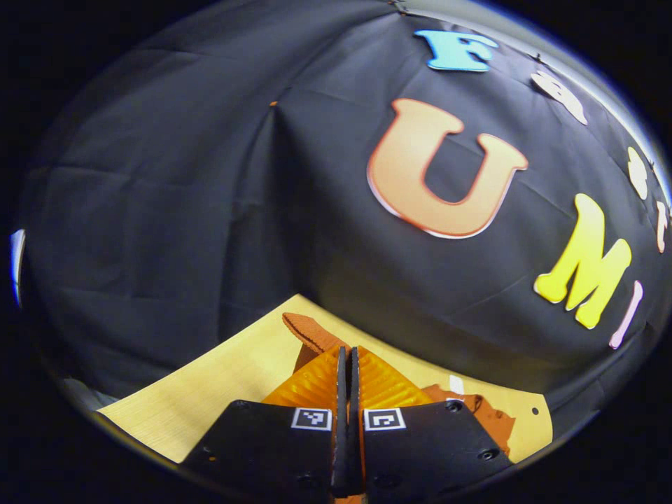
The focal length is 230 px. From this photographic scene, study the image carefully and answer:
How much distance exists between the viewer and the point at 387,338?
521 millimetres

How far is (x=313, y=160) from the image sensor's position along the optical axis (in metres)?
0.447

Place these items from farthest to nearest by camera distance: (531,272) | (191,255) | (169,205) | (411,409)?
(191,255) > (169,205) > (531,272) > (411,409)

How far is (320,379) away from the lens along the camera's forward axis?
3.57 inches

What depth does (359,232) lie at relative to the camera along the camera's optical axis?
0.451 meters

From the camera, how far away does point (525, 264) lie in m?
0.337

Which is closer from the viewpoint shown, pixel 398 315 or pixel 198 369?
pixel 198 369

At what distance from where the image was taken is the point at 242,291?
1.981 feet

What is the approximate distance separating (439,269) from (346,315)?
0.900 ft

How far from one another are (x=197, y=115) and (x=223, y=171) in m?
0.185

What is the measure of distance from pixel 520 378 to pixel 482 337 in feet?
0.966

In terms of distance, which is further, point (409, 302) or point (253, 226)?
point (253, 226)

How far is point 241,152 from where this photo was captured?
457mm

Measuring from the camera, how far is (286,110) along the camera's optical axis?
0.437m

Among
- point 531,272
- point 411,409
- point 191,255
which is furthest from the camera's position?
point 191,255

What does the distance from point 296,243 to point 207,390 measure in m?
0.408

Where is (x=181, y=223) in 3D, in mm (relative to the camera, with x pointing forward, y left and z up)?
(439, 371, 79)

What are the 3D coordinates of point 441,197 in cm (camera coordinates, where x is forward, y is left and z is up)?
(38.6, -20.1, 12.2)

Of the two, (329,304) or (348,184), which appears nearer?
(348,184)

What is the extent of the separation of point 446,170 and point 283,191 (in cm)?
36.1

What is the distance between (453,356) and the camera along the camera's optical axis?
1.493 ft

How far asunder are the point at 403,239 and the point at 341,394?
37.9cm

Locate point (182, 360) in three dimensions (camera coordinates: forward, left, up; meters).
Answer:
(0.548, 0.543, -0.417)
